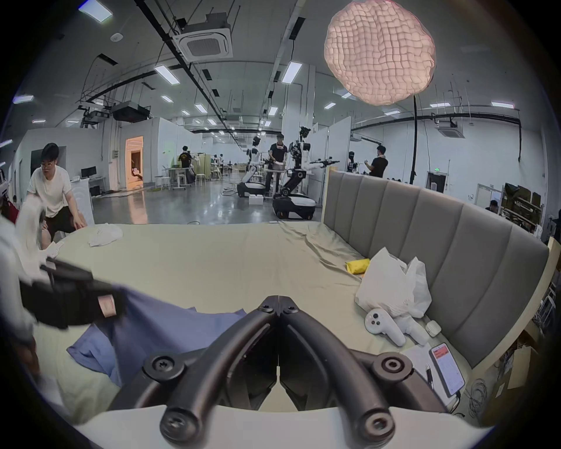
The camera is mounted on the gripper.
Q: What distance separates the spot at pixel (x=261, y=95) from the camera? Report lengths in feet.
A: Somewhere near 18ft.
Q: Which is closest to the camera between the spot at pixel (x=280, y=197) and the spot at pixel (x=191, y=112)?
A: The spot at pixel (x=280, y=197), it seems.
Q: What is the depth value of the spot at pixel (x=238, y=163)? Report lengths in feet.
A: About 21ft.
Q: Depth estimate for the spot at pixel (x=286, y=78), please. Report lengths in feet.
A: The camera is 11ft from the spot at pixel (x=286, y=78).
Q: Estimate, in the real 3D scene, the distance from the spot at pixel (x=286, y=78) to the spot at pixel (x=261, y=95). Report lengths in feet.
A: About 9ft.
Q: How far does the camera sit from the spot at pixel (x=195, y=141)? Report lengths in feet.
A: Roughly 19ft.
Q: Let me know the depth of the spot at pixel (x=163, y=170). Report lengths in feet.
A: Roughly 17ft.
